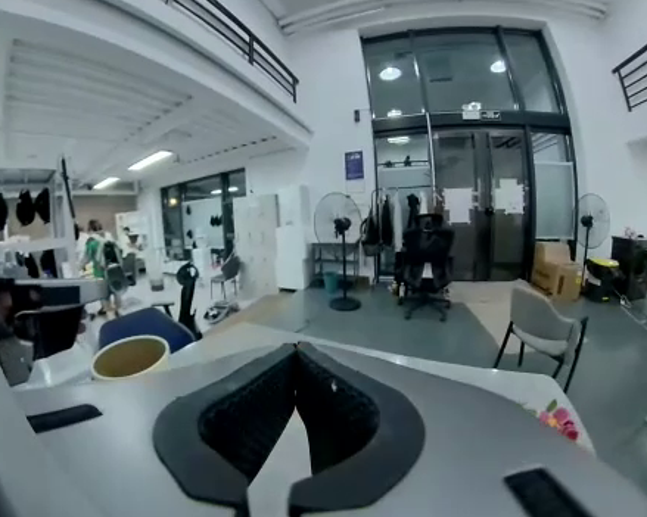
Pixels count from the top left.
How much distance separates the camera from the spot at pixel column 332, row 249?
3.72 m
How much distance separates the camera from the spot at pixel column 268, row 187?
3.96 m
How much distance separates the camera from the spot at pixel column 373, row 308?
2.79 m
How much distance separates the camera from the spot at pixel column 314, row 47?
3.13 m
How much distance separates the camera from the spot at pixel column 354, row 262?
3.69 m
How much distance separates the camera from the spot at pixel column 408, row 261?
2.46 m
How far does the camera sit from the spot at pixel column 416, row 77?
3.07 m
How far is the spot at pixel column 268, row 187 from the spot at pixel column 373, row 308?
2.82 m
